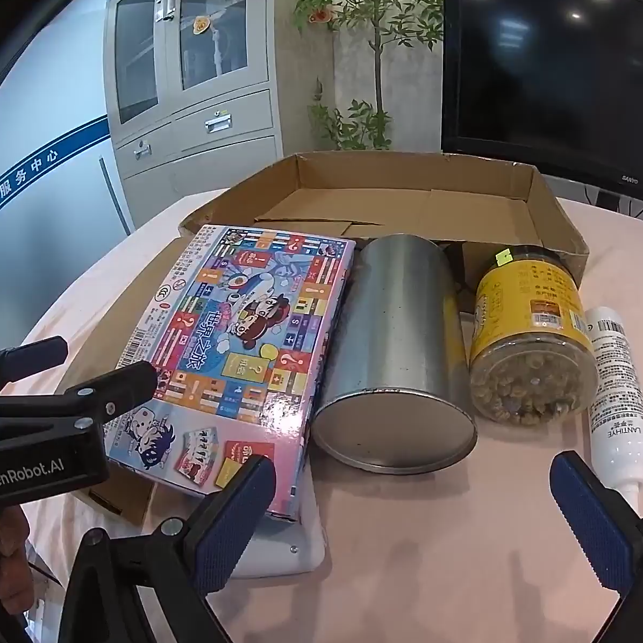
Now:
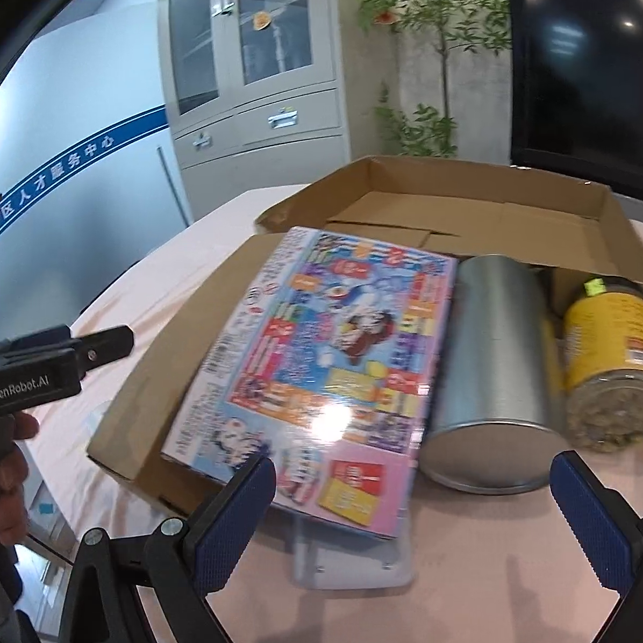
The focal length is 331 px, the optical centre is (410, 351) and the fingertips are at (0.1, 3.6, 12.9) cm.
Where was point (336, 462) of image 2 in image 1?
[230, 442]
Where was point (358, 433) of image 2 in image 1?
[251, 413]
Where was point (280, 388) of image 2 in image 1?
[182, 376]
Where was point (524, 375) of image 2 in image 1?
[419, 346]
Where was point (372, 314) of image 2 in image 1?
[268, 300]
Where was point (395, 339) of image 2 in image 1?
[289, 321]
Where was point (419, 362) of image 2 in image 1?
[310, 341]
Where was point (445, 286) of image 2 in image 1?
[340, 268]
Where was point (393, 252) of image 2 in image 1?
[293, 239]
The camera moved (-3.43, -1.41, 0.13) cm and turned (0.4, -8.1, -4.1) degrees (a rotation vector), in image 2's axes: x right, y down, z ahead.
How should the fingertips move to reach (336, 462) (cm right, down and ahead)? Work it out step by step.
Same point in image 1: (230, 442)
Lens distortion: too large to triangulate
Depth: about 14.6 cm
Right of the camera: about -3.4 cm
Down from the camera: about 5.2 cm
Offset = (right, down, depth) - fingertips = (-3.4, 5.2, 14.6) - (0.1, 3.6, 12.9) = (-3.5, 1.6, 1.7) cm
Would the fingertips close on that exact spot? no
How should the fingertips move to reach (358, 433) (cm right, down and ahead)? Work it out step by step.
Same point in image 1: (251, 413)
Lens distortion: too large to triangulate
Depth: about 15.6 cm
Right of the camera = (x - centre x) * depth / focal length = (358 - 410) * 15.6 / 331 = -2.5 cm
Down from the camera = (y - centre y) * depth / focal length = (433 - 351) * 15.6 / 331 = 3.9 cm
Offset = (right, down, depth) - fingertips = (-2.5, 3.9, 15.6) - (0.1, 3.6, 12.9) = (-2.6, 0.3, 2.7) cm
Would the fingertips close on that exact spot? no
